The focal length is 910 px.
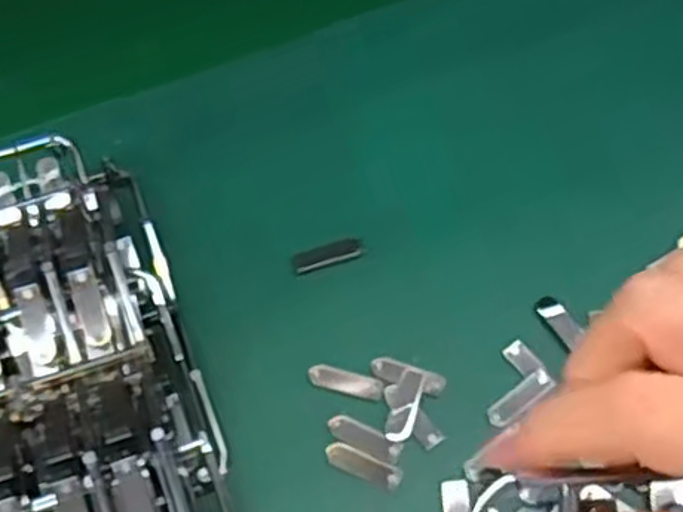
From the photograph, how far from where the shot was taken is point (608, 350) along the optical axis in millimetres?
199

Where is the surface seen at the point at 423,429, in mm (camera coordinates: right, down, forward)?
(30, 63, 331)

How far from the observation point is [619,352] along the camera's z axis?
198 millimetres

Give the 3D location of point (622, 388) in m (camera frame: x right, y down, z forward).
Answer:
(0.057, 0.027, 0.187)

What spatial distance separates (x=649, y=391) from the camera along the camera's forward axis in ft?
0.60

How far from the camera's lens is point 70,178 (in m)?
0.36

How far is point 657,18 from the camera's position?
1.490 feet

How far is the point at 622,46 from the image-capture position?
0.46 m

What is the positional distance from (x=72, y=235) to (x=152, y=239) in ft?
0.13

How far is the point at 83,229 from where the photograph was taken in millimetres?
332

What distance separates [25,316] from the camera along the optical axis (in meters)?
0.32

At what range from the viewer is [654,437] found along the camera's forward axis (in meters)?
0.18

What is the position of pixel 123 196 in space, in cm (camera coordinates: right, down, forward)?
(-9.2, -2.5, 38.0)
